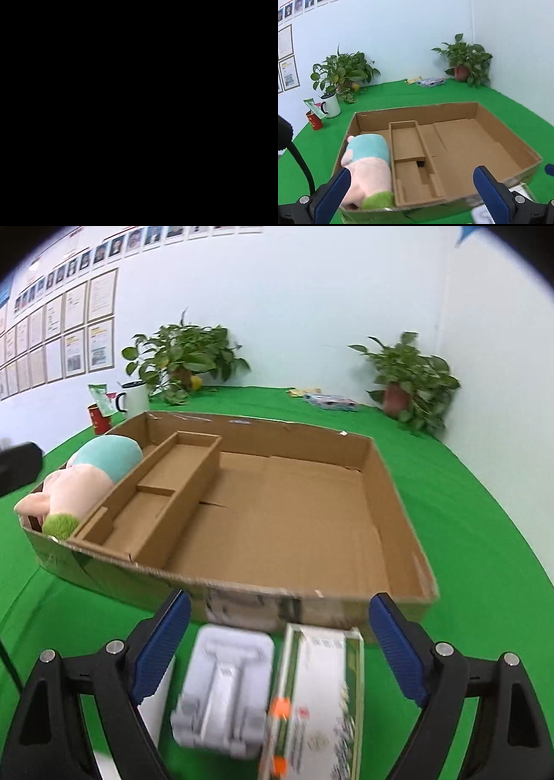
[request] Ranking the shallow cardboard box at (510, 135) and the white mug at (331, 105) by distance from the camera, which comes out farther? Reply in plain English.
[reply] Of the two, the shallow cardboard box at (510, 135) and the white mug at (331, 105), the farther is the white mug.
[request] Which of the red cup at (315, 121) or point (339, 191) is the shorter distance from the camera? Reply in plain English.
[reply] In the comparison between the red cup at (315, 121) and point (339, 191), the closer to the camera is point (339, 191).
[request] Please compare point (307, 36) and point (433, 219) and say which is nearer to the camera. Reply in plain English.
[reply] Between point (307, 36) and point (433, 219), the one more in the foreground is point (433, 219).
[request] What is the depth value of point (309, 115)? Reply in plain English.
[reply] The z-distance from the camera to point (309, 115) is 20.4 inches.
[request] Between point (378, 157) and the white mug at (331, 105), how far is it? Reply in plain English.
[reply] A string stretched from the white mug at (331, 105) to point (378, 157) would measure 20.6 inches.
[request] Estimate the real-world distance between the shallow cardboard box at (510, 135) and point (479, 178). Reply in plain English.
[reply] From the shallow cardboard box at (510, 135) to point (479, 178) it is 12.9 inches.
